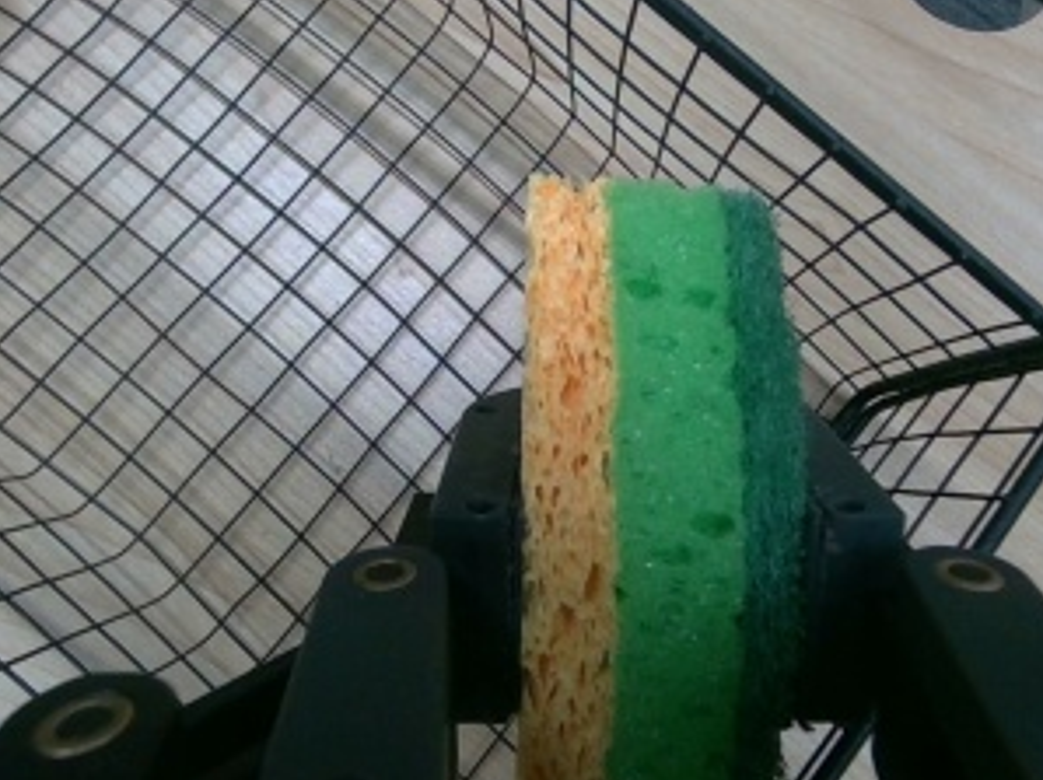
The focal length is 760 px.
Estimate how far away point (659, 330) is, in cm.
7.5
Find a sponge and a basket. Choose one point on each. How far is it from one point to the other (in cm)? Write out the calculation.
Sponge: at (666, 487), depth ≈ 7.1 cm
Basket: at (176, 194), depth ≈ 17.8 cm
Offset across the image ≈ 11.6 cm
Depth offset = 17.8 - 7.1 = 10.7 cm
Distance = √(offset across the image² + depth offset²) = √(11.6² + 10.7²) = 15.8 cm
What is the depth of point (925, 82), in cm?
19.8
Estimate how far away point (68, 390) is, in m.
0.171
